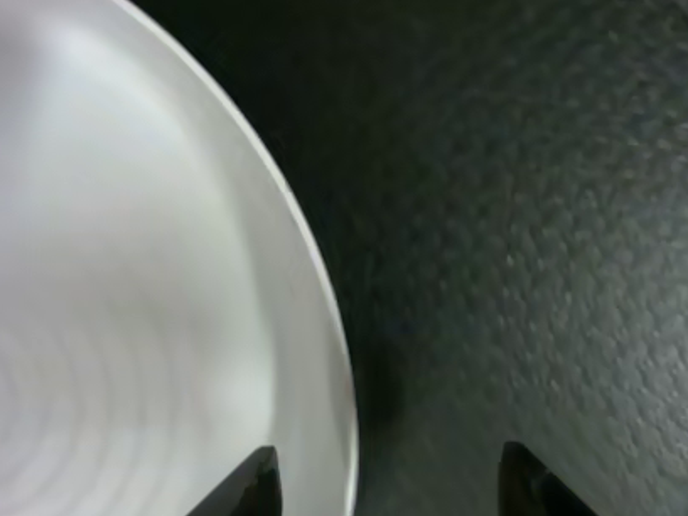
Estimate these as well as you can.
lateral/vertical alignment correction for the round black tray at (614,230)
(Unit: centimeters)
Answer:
4.7 to the right; 3.1 up
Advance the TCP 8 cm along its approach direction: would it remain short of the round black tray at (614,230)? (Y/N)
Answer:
N.
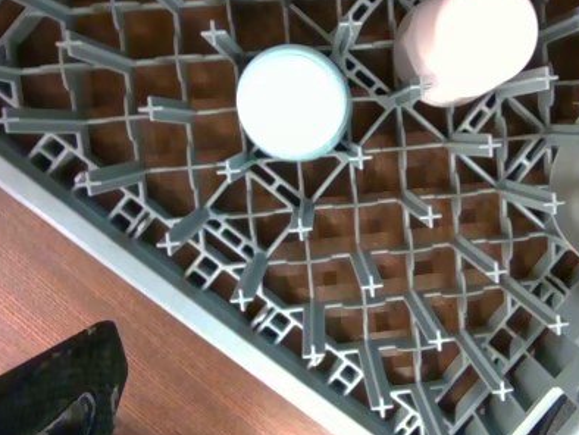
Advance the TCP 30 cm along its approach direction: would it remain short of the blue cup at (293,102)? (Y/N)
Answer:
N.
